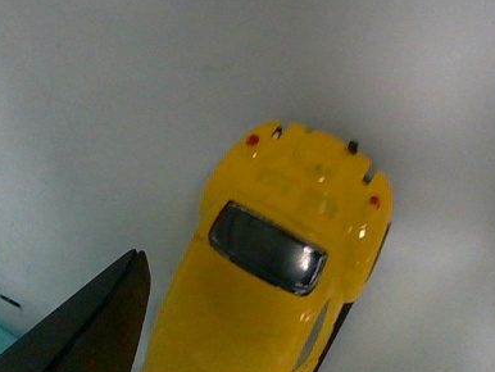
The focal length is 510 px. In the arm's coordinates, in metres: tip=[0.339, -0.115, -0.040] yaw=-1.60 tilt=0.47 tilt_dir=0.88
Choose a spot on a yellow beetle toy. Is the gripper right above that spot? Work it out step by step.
Yellow beetle toy: pixel (269, 307)
Spot straight below the gripper: (350, 247)
Offset right in the image ~ -0.014 m
Offset up in the image ~ -0.012 m
Image right, in the arm's axes = (cos(yaw), sin(yaw)) = (cos(-1.60), sin(-1.60)) = (-0.029, -1.000)
Image up, in the arm's axes = (-sin(yaw), cos(yaw)) = (1.000, -0.029)
Move = offset right * image right + offset up * image up = -0.014 * (-0.029, -1.000) + (-0.012) * (1.000, -0.029) = (-0.012, 0.014) m
Target = tip + move = (0.339, -0.115) + (-0.012, 0.014) = (0.327, -0.101) m
Length of the move = sqrt((-0.012)**2 + 0.014**2) = 0.018 m
Lined up (within 0.02 m)? 0.018 < 0.02, so yes
